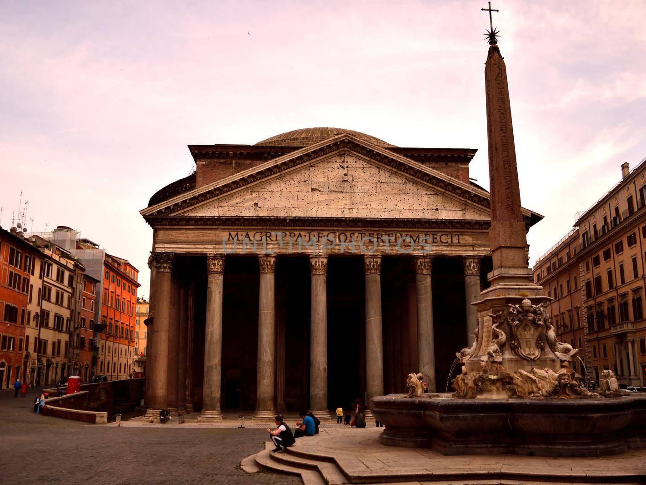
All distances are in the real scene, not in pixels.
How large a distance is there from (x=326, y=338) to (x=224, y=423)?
5.53 metres

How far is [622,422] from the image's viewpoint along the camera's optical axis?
29.0ft

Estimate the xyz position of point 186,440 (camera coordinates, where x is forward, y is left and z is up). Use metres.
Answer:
(18.13, 4.04, -5.84)

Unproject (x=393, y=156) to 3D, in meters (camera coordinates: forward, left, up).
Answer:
(28.36, -3.26, 3.98)

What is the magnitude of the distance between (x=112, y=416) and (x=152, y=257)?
10.4 metres

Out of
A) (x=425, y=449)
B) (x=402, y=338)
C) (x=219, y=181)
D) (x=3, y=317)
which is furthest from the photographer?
(x=3, y=317)

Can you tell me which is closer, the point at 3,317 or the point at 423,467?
the point at 423,467

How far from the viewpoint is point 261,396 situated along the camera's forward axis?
2614cm

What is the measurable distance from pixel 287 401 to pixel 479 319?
2420 centimetres

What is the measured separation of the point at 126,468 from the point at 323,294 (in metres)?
16.0

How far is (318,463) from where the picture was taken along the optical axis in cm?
1009

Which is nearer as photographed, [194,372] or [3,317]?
[194,372]

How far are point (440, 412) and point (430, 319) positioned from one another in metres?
18.6

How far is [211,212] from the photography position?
1087 inches

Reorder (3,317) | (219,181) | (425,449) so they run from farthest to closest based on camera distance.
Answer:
(3,317), (219,181), (425,449)

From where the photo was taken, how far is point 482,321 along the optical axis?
1119 centimetres

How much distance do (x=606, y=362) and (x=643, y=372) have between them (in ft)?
19.2

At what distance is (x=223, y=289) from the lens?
113ft

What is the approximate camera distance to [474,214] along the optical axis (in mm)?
28425

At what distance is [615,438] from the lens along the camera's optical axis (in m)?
9.01

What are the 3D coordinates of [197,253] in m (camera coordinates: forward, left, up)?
(27.43, 5.58, -0.50)

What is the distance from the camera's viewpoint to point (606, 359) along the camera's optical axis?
142 ft
